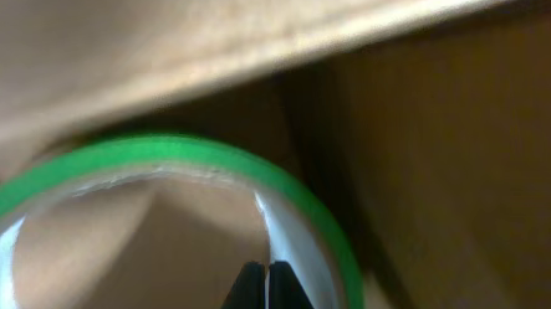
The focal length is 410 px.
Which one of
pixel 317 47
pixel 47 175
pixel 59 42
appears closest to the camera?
pixel 47 175

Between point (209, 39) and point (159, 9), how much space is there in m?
0.017

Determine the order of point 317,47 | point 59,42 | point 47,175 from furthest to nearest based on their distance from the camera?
point 317,47 > point 59,42 > point 47,175

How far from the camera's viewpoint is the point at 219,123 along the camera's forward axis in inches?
5.31

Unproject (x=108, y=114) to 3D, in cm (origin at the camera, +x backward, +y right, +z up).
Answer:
(-12.4, -5.2, 1.2)

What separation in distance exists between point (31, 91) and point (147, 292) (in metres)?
0.072

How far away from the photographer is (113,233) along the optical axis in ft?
0.415

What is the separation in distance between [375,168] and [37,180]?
11.2 cm

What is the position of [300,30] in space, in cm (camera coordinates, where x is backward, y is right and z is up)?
(-13.7, 0.8, 4.3)

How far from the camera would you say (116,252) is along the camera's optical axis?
12.7 centimetres

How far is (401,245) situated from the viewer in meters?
0.160

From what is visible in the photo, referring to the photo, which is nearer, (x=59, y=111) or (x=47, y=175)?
(x=47, y=175)

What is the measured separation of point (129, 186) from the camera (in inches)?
5.01

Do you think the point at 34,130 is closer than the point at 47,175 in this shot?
No

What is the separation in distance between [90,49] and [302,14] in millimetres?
69

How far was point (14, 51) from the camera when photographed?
11.0 centimetres

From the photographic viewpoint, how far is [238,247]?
0.138 meters

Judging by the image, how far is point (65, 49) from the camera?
0.114 meters

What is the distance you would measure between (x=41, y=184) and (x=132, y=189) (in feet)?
0.117

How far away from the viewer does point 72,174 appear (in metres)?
0.094

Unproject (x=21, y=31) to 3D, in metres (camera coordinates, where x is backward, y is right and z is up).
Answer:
(-0.110, -0.071, 0.034)

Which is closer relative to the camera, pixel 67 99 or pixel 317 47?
pixel 67 99
